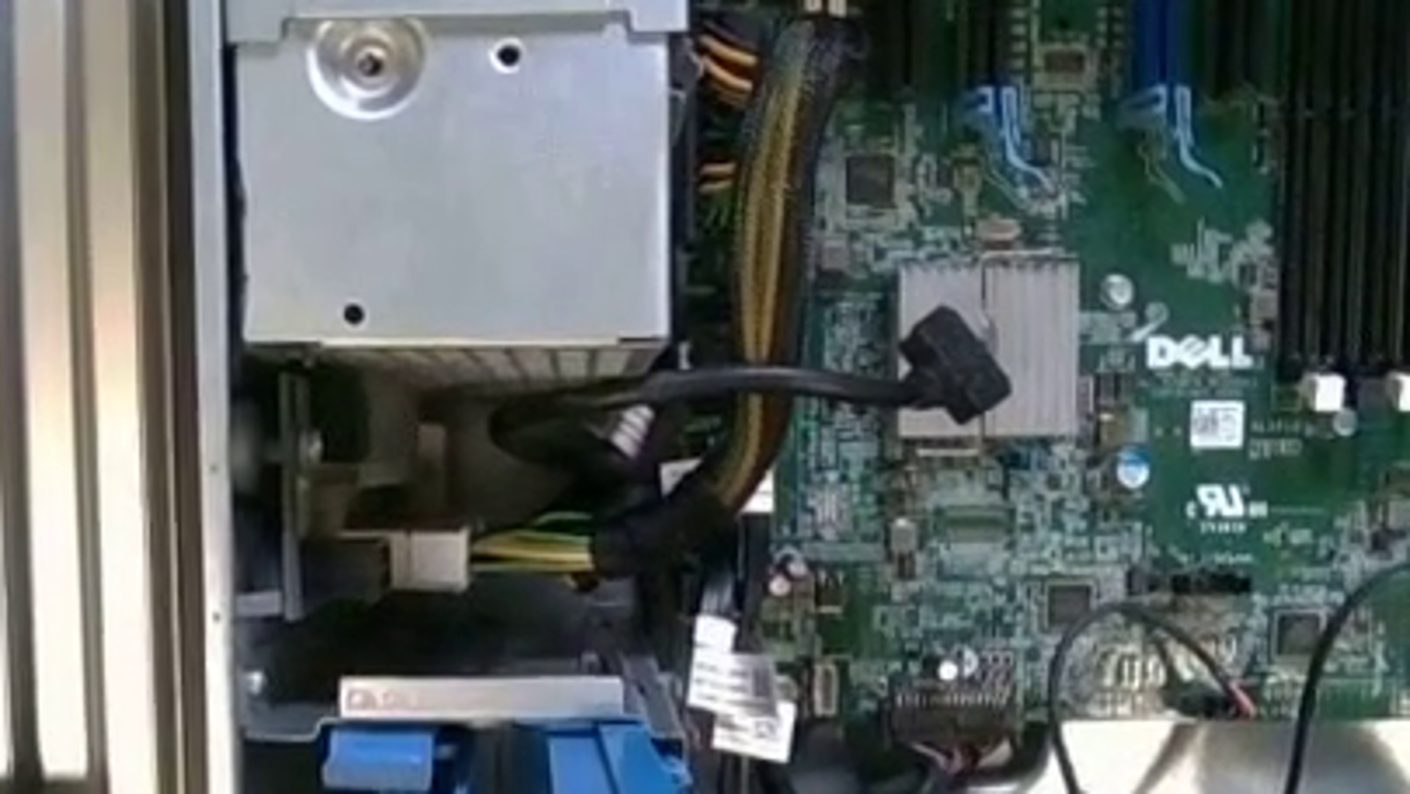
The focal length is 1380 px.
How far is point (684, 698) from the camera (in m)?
0.291
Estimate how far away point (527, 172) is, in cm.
19.7
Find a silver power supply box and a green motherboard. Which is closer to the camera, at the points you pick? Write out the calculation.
Silver power supply box: pixel (457, 12), depth ≈ 19.3 cm
Green motherboard: pixel (1185, 475), depth ≈ 34.6 cm
Depths: 19.3 < 34.6
Answer: silver power supply box
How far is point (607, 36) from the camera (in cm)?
19.5
